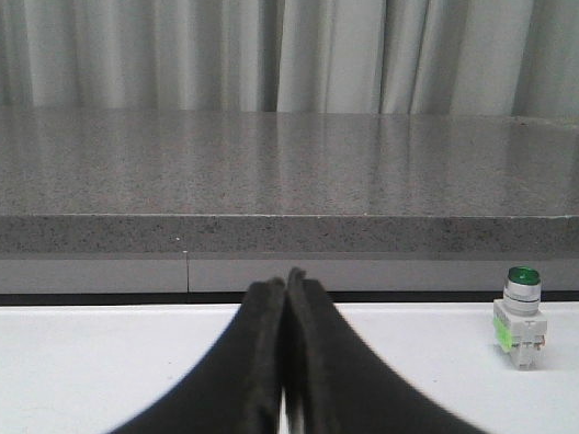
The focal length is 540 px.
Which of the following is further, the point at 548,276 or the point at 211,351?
the point at 548,276

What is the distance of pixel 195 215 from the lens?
512 mm

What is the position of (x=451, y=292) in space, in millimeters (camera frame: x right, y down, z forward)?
(167, 77, 563)

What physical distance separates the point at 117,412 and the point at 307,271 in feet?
0.729

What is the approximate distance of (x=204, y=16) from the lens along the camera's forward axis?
1.067m

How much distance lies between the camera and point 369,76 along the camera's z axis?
110.1 cm

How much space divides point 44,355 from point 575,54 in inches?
45.90

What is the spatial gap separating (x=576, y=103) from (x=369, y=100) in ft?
1.520

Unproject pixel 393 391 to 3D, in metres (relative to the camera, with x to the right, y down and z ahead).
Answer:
(0.014, 0.024, 0.076)

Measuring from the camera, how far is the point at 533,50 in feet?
3.774

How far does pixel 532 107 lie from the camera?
1.213m

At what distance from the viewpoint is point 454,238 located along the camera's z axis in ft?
1.748

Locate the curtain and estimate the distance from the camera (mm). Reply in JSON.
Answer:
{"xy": [260, 31], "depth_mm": 1070}

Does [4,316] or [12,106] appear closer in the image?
[4,316]

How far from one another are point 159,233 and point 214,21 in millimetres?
705

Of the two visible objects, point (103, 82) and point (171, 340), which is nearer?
point (171, 340)

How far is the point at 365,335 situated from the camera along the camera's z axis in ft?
1.647

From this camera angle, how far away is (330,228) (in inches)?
20.60
